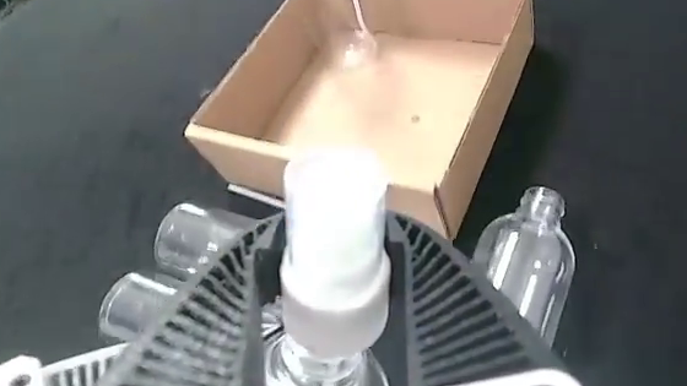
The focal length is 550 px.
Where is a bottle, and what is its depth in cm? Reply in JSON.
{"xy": [525, 255], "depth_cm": 22.3}
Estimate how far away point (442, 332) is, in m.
0.10
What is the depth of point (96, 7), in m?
0.49
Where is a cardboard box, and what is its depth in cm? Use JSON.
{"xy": [427, 107], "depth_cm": 31.3}
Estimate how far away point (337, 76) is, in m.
0.35
